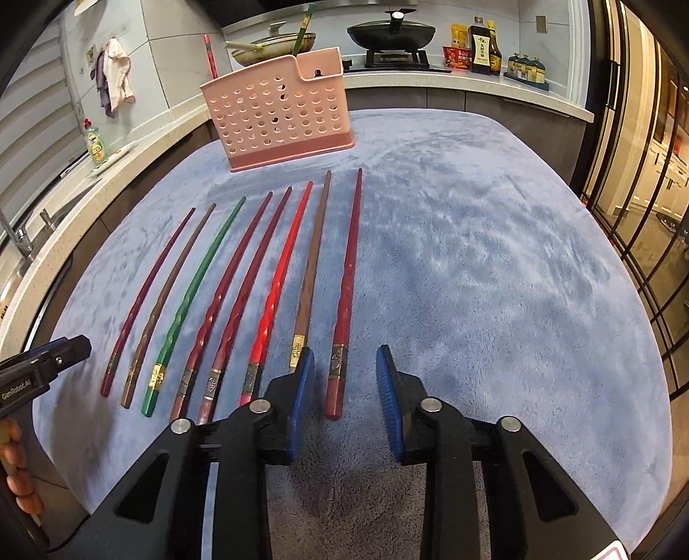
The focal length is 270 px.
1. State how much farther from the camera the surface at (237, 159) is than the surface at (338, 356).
18.6 centimetres
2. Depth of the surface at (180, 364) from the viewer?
15.3 centimetres
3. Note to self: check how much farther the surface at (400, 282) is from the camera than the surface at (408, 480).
7.2 centimetres
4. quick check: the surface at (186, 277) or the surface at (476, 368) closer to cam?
the surface at (476, 368)
